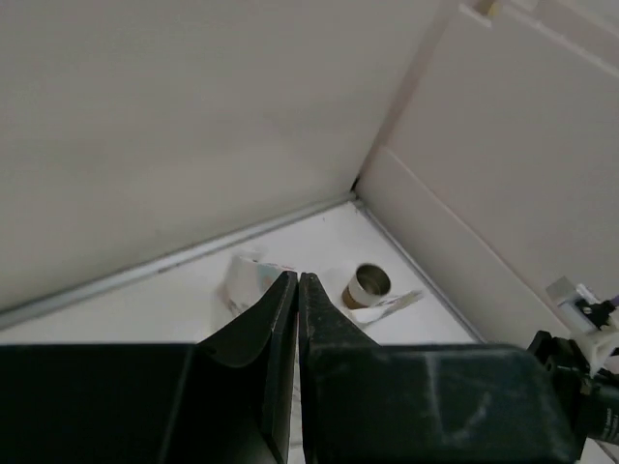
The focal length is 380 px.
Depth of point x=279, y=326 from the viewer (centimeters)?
9.2 cm
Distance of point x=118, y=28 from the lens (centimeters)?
37.5 cm
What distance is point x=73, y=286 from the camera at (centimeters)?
61.4 cm
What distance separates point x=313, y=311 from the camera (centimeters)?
9.9 cm
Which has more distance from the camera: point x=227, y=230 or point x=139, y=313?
point x=227, y=230
